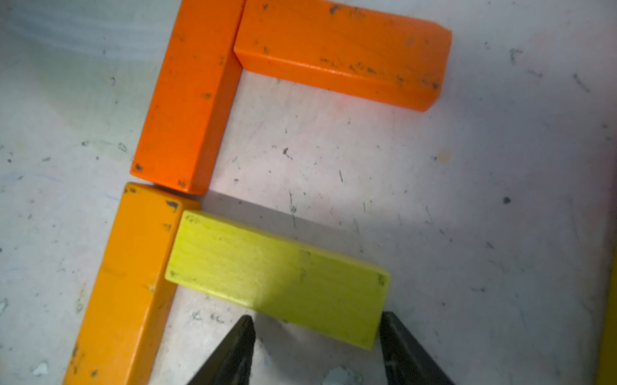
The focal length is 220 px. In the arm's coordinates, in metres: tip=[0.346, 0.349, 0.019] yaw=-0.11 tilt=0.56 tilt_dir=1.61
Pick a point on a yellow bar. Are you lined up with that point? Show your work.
Yellow bar: at (277, 276)
Spot straight below the gripper: (312, 322)
Offset right in the picture ≈ -0.013 m
Offset up in the picture ≈ 0.021 m
Picture right, in the arm's axes = (cos(yaw), sin(yaw)) = (cos(-0.11), sin(-0.11)) = (0.994, -0.110)
Picture up, in the arm's axes = (-sin(yaw), cos(yaw)) = (0.110, 0.994)
Move = offset right * picture right + offset up * picture up = -0.013 * (0.994, -0.110) + 0.021 * (0.110, 0.994) = (-0.011, 0.022) m
Target = tip + move = (0.346, 0.349) + (-0.011, 0.022) = (0.335, 0.371) m
Distance to move = sqrt((-0.011)^2 + 0.022^2) = 0.025 m
Lined up (within 0.02 m)? 0.025 >= 0.02, so no
